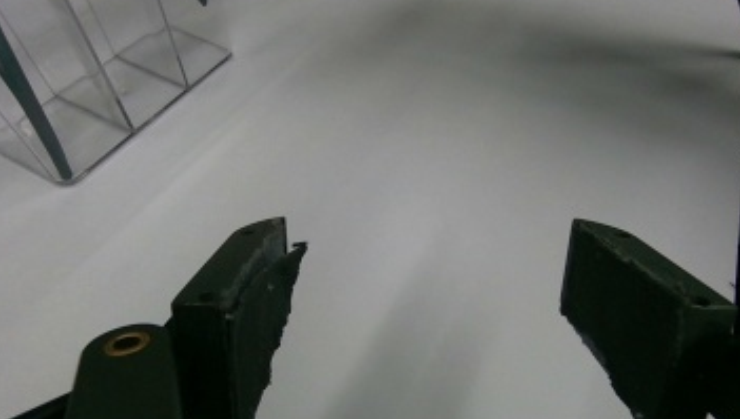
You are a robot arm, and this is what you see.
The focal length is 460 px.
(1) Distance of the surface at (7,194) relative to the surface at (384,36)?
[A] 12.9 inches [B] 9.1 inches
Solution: B
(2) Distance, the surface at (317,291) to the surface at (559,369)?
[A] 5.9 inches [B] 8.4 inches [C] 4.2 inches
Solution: C
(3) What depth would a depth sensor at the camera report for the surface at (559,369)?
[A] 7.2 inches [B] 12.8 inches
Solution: A
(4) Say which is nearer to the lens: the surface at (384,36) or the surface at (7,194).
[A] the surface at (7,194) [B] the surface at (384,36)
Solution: A
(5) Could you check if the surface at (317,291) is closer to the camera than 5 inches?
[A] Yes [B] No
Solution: B
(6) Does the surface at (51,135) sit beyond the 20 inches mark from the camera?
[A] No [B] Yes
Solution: A
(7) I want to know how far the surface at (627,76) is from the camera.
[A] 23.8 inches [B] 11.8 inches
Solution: B
